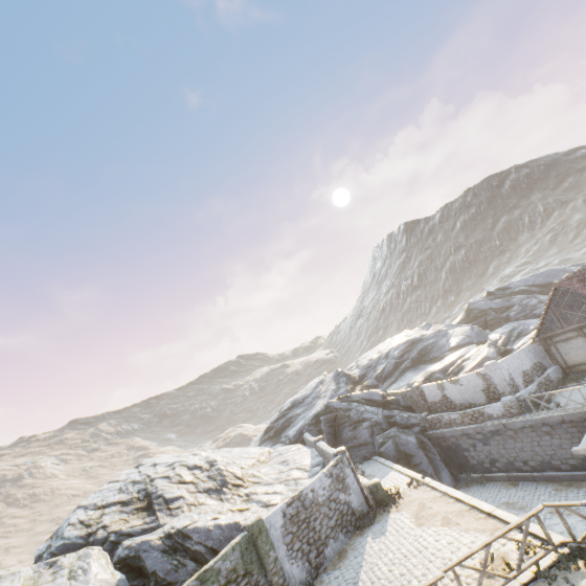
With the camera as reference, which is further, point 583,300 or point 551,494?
point 583,300

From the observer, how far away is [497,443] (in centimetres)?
2004

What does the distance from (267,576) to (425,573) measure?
216 inches

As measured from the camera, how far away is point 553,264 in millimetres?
66698

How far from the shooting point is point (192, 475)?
20811 millimetres

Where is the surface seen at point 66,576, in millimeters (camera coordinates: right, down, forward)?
(-8315, 10458, 11852)

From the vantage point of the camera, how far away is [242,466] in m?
23.0

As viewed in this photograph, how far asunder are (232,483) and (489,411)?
16.3 m

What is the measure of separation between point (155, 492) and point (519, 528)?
58.1 ft

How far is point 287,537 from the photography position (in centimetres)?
1283

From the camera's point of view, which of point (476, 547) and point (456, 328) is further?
point (456, 328)

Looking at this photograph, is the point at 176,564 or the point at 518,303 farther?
the point at 518,303

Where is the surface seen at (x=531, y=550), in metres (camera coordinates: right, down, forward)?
(6.94, 7.57, 9.39)

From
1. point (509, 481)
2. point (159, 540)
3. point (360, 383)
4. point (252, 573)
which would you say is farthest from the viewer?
point (360, 383)

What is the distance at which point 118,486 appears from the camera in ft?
68.9

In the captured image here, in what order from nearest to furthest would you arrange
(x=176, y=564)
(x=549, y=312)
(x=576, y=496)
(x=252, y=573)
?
(x=252, y=573) → (x=176, y=564) → (x=576, y=496) → (x=549, y=312)

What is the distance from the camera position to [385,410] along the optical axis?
26.3 meters

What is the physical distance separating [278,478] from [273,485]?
997 mm

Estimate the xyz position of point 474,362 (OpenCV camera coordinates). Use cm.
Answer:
(1446, 569, 2635)

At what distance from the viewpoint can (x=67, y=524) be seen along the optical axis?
17.1m

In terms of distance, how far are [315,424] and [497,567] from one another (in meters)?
19.6

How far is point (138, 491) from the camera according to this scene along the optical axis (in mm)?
19482

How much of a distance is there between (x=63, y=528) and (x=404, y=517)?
687 inches
